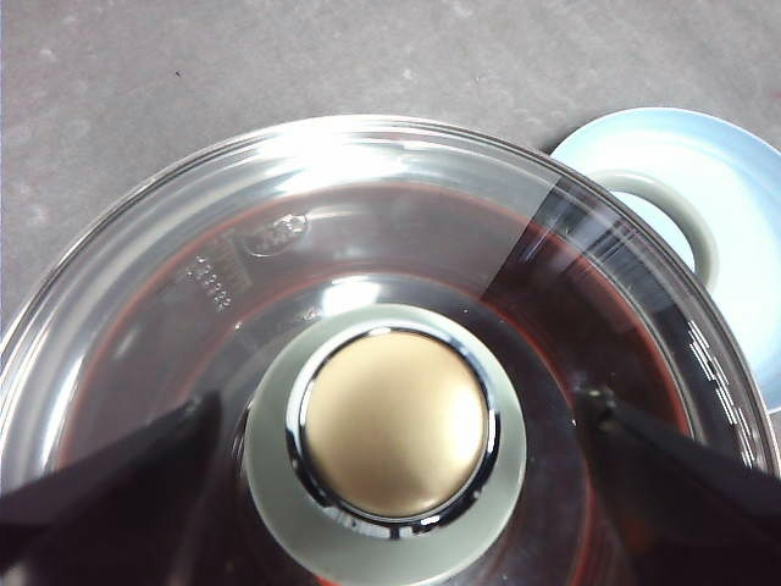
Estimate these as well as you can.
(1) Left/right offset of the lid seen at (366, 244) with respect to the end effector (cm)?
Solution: Looks like 1.4 centimetres to the left.
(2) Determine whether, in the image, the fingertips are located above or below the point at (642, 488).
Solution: In the image, the fingertips are above the point at (642, 488).
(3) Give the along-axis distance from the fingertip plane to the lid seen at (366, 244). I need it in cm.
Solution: Around 10.5 centimetres forward.
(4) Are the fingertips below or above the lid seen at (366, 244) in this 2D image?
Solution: The fingertips appear below the lid seen at (366, 244) in the 2D image.
